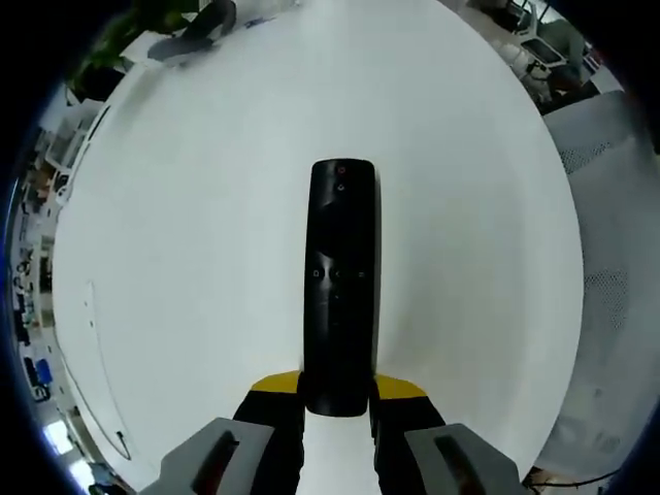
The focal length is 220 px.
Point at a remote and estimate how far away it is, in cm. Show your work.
Pixel: (342, 284)
Edges: (305, 286), (379, 289)
Apparent size = √((379 - 305)² + (289 - 286)²) = 74 px
Real size ≈ 3.7 cm
Depth = focal length × real size / apparent size = 220 × 3.7 / 74 = 11.0 cm
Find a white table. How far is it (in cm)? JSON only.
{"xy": [185, 237], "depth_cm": 13.5}
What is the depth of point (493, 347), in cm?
11.7
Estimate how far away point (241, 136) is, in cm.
13.7
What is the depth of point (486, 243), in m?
0.12
